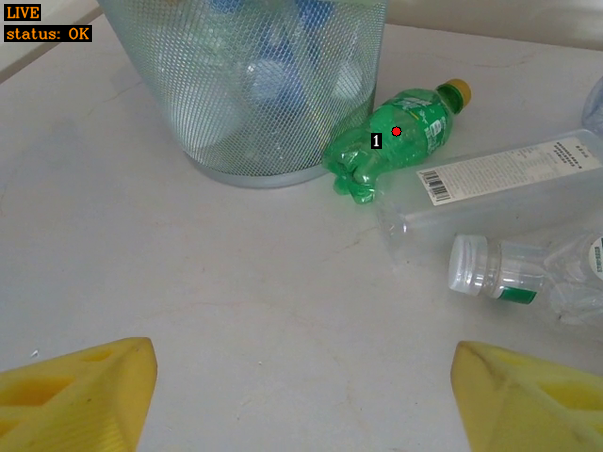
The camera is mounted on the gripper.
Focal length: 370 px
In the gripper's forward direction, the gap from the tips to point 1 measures 23.5 cm.
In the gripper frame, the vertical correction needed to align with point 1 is 0.6 cm up.
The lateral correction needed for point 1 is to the right.
